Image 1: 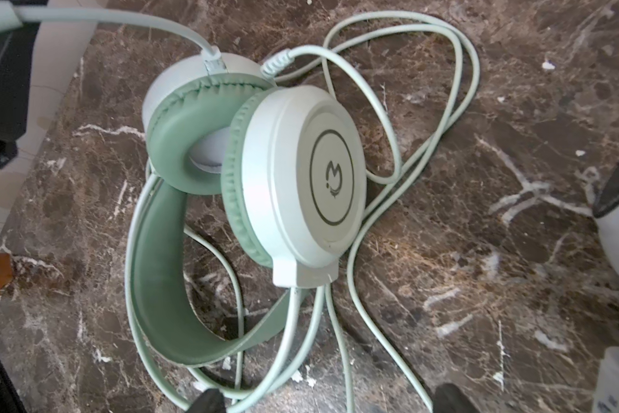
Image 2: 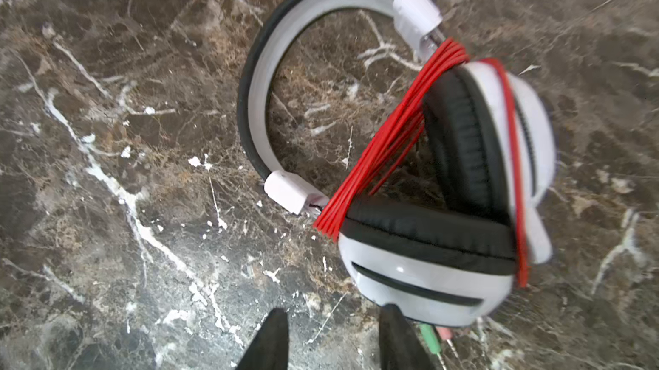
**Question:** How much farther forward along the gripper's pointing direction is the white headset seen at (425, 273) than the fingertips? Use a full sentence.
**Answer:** Projected onto the approach axis, the distance from the fingertips to the white headset seen at (425, 273) comes to 1.3 inches.

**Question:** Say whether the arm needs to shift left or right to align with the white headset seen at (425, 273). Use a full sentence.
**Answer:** Compared with the jaws, the white headset seen at (425, 273) is off to the right.

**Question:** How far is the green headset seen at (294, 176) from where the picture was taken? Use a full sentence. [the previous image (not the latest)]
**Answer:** The z-distance from the camera to the green headset seen at (294, 176) is 5.6 inches.

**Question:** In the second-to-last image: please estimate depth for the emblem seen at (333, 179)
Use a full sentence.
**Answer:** The range from the camera to the emblem seen at (333, 179) is 6.6 inches.

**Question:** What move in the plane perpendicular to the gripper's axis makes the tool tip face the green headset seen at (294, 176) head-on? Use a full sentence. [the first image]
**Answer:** The gripper is lined up with the green headset seen at (294, 176) once it moves 0.6 inches left and 1.6 inches up.

